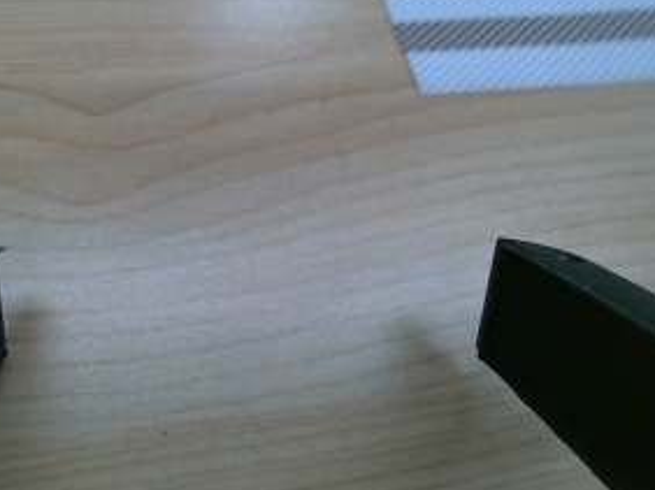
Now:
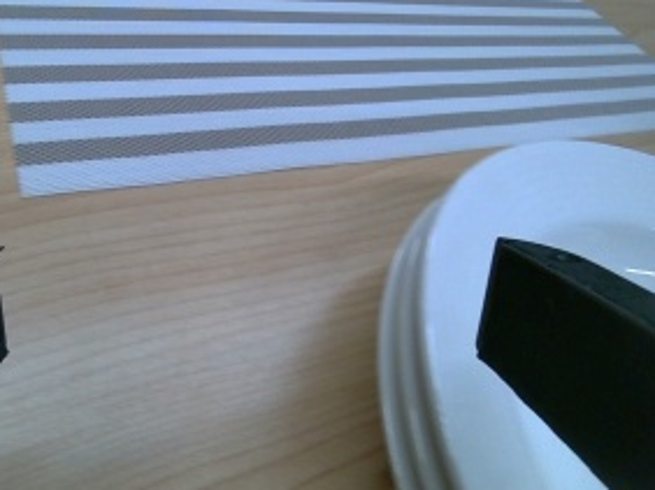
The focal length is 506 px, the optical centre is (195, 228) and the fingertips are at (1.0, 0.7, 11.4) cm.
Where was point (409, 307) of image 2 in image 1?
out of view
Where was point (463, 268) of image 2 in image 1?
out of view
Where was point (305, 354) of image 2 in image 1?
out of view
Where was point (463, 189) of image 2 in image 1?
out of view
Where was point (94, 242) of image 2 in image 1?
[530, 162]
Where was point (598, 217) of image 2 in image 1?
out of view
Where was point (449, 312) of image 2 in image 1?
out of view
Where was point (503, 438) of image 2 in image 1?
out of view
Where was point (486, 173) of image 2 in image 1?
out of view
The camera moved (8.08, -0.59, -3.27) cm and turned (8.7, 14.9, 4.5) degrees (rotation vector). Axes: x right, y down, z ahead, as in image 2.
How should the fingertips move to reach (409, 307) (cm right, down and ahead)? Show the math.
Same point in image 1: out of view, so can't triangulate
Depth by eye ≈ 12.6 cm
Right of the camera = (x − centre x) × depth ÷ focal length = (409 − 195) × 12.6 ÷ 506 = 5.3 cm
Down from the camera = (y − centre y) × depth ÷ focal length = (307 − 228) × 12.6 ÷ 506 = 2.0 cm
Offset = (right, down, depth) − fingertips = (5.3, 2.0, 12.6) − (1.0, 0.7, 11.4) = (4.3, 1.3, 1.2) cm
Would the fingertips close on that exact spot? maybe
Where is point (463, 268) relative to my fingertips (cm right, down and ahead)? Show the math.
Same point in image 1: out of view, so can't triangulate
Depth by eye ≈ 13.3 cm
Right of the camera = (x − centre x) × depth ÷ focal length = (463 − 195) × 13.3 ÷ 506 = 7.0 cm
Down from the camera = (y − centre y) × depth ÷ focal length = (268 − 228) × 13.3 ÷ 506 = 1.1 cm
Offset = (right, down, depth) − fingertips = (7.0, 1.1, 13.3) − (1.0, 0.7, 11.4) = (6.0, 0.4, 1.9) cm
Would the fingertips close on that exact spot? no
